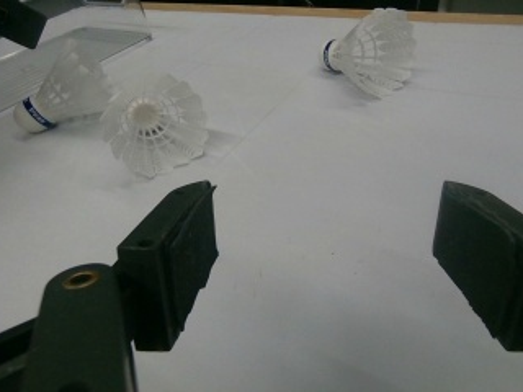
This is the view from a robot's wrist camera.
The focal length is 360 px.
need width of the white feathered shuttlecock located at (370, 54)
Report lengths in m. 0.058 m
